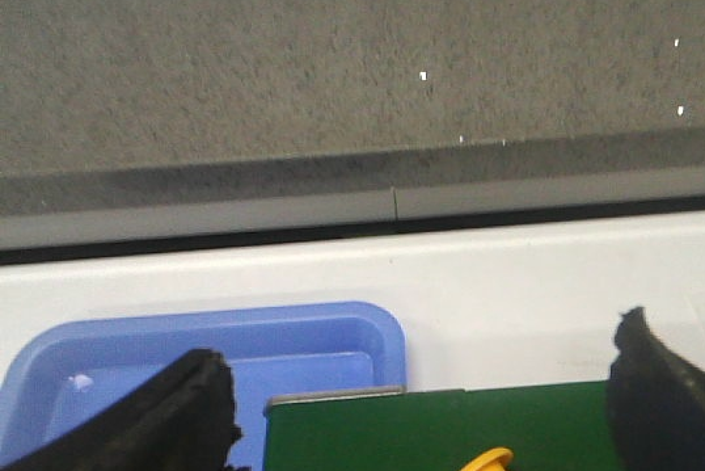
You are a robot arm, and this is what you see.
**Q: lateral offset of the blue tray @ <83, 365> from the end effector's fingertips. [cm] Answer in a sentence.**
Centering the tool tip on the blue tray @ <83, 365> calls for a sideways translation of 22.6 cm to the left.

**how much further does the gripper need to advance to be level with the blue tray @ <83, 365>
[cm] Answer in a sentence.**
To be level with the blue tray @ <83, 365>, the gripper must still advance 29.3 cm.

**What is the up/down distance the TCP must travel in the tool frame to align with the green tray @ <359, 470> in cm? Answer in a sentence.**
From the hand camera's perspective, the green tray @ <359, 470> is offset from the gripper centerline by 15.5 cm down.

**Where is the green tray @ <359, 470> left-right relative to the gripper fingers, and how far in cm? Answer in a sentence.**
Laterally, the green tray @ <359, 470> lies away from the gripper tips by 2.8 cm to the left.

**Quick check: fingertips to the green tray @ <359, 470>, along the approach axis, how far in cm? Answer in a sentence.**
The axial distance from the jaws to the green tray @ <359, 470> is 17.3 cm.

